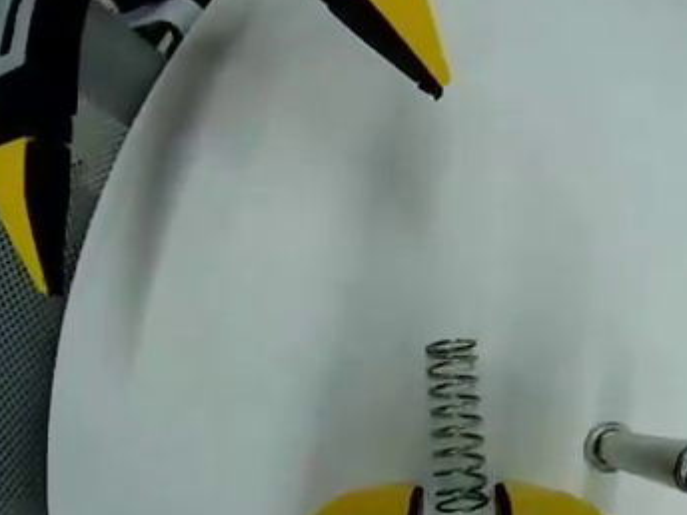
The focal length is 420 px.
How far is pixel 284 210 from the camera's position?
158 millimetres

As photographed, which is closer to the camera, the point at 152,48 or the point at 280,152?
the point at 280,152

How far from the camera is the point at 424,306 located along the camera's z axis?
0.438 feet

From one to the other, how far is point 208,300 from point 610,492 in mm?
153

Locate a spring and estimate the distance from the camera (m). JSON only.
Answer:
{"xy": [458, 422], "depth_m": 0.118}

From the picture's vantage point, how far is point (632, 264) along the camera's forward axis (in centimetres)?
12.2

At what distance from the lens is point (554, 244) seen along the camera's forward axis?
0.429 feet

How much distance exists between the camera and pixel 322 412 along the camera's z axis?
0.129 m

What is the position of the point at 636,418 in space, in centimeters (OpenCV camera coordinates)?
(9.1, 5.1, 10.4)

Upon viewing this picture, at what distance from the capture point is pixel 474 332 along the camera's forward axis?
0.416ft

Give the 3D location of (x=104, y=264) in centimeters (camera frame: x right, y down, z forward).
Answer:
(-11.1, 0.0, 17.4)

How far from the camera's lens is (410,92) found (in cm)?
16.6

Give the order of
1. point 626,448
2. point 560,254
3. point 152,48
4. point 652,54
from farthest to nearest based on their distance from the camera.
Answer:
point 152,48 > point 652,54 > point 560,254 > point 626,448

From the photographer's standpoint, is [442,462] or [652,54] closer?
[442,462]

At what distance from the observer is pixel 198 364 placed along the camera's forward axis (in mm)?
145

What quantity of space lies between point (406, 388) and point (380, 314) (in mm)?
25

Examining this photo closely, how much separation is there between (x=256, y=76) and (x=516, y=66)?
0.389 ft

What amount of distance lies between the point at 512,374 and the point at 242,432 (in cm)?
9.1
